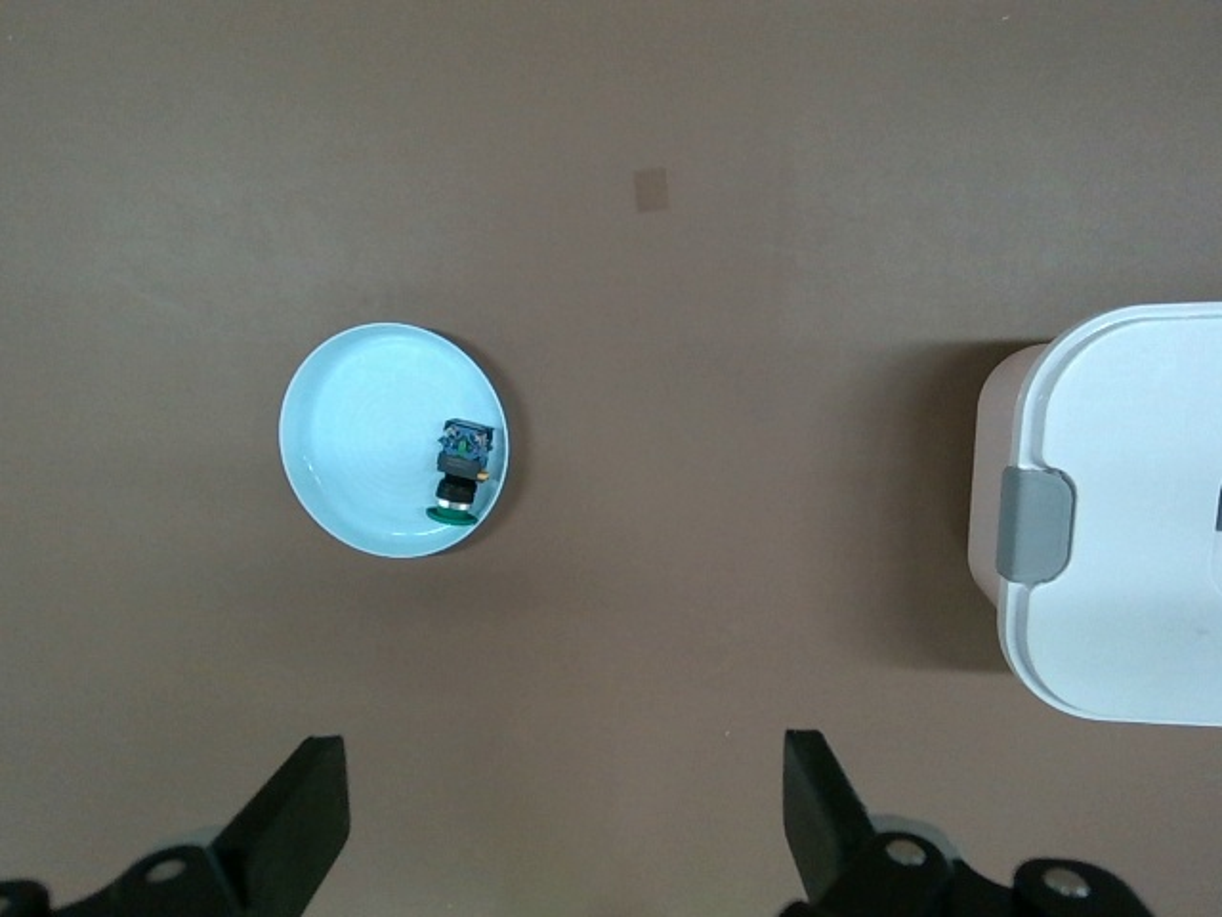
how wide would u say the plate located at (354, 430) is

~18.7 centimetres

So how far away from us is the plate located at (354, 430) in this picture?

~59.6 centimetres

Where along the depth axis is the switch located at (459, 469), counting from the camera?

~56.0 centimetres

